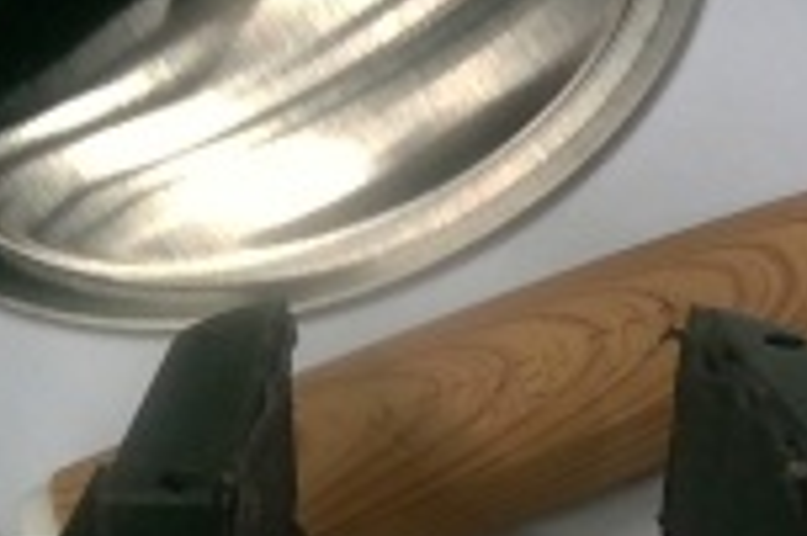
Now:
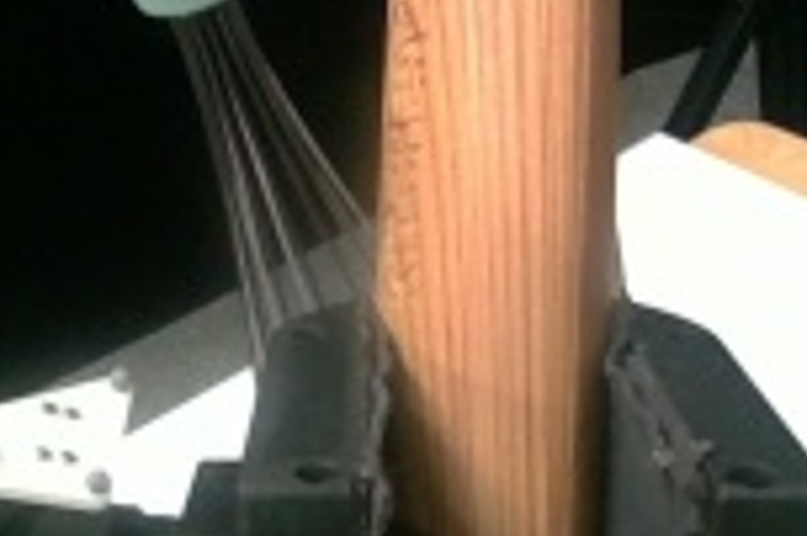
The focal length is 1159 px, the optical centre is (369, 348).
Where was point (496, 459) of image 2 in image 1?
moved
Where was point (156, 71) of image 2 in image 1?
out of view
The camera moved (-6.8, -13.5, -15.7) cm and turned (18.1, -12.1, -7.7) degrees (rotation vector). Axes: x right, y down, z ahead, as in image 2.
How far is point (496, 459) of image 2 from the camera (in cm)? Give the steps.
Match in image 1: it moved, so can't triangulate
Estimated depth ≈ 9.3 cm
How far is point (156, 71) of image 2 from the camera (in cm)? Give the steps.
Match in image 1: out of view, so can't triangulate
Estimated depth ≈ 133.4 cm
